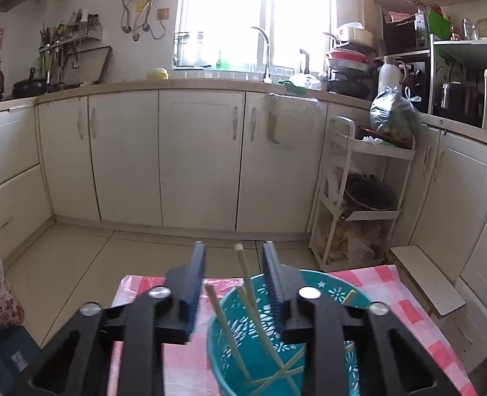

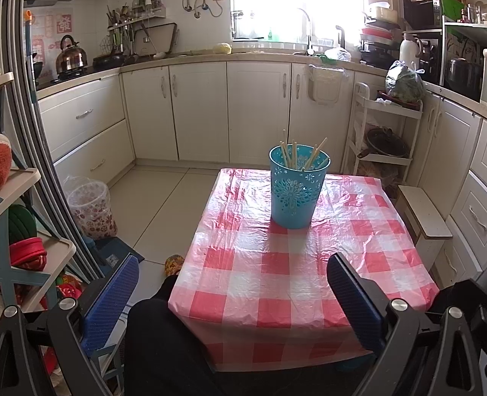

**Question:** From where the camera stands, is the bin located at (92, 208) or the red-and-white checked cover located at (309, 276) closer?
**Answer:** The red-and-white checked cover

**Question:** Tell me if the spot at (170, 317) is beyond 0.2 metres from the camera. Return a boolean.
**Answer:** True

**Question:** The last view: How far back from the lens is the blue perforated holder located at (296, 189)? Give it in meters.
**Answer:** 0.457 metres

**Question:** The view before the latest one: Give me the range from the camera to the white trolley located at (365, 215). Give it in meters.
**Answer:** 0.870 metres

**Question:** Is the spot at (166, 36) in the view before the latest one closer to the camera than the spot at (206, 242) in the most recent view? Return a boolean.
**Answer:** False

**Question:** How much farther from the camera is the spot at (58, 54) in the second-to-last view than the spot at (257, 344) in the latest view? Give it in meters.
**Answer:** 0.648 metres

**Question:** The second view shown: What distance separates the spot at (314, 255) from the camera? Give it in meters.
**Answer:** 0.460 metres

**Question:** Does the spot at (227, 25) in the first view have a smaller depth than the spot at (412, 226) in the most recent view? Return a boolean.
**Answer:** False

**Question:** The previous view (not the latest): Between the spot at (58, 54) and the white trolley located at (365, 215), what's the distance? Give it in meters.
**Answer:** 2.080 metres

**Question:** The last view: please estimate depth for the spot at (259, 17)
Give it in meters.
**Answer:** 1.438 metres

